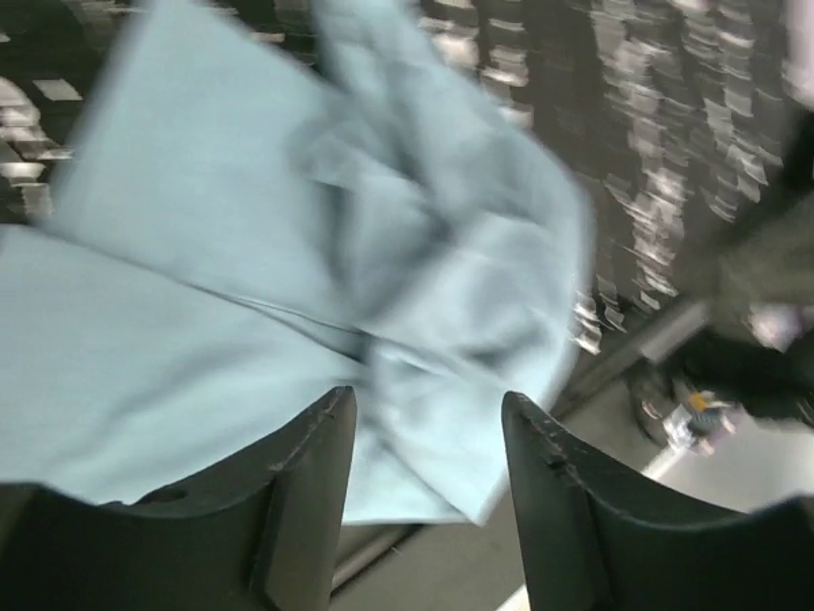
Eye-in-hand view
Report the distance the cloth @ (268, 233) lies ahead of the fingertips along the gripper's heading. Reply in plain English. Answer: The remaining forward travel before the fingers are even with the cloth @ (268, 233) is 149 mm.
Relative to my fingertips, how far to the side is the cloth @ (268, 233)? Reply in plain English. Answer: For the fingers to line up with the cloth @ (268, 233), the hand should shift 92 mm left.
